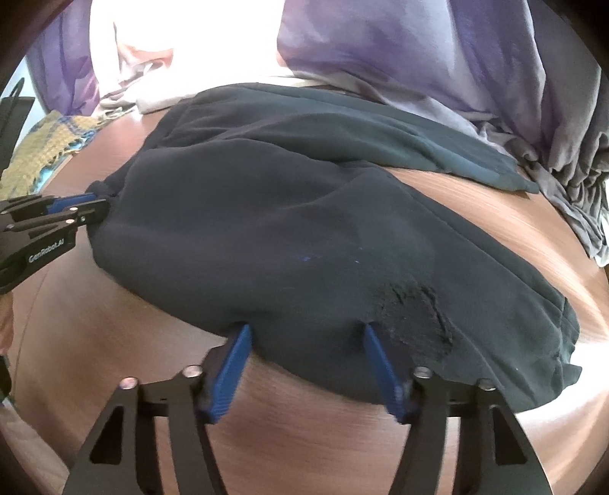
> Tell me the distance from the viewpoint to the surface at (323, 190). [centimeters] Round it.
roughly 16 centimeters
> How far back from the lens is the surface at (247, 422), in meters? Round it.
roughly 0.10 meters
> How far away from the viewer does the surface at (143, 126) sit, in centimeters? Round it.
roughly 29 centimeters
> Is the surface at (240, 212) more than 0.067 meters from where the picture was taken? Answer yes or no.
yes
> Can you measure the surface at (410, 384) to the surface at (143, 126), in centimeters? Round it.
roughly 48 centimeters
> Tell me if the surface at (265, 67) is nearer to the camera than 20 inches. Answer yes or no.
yes
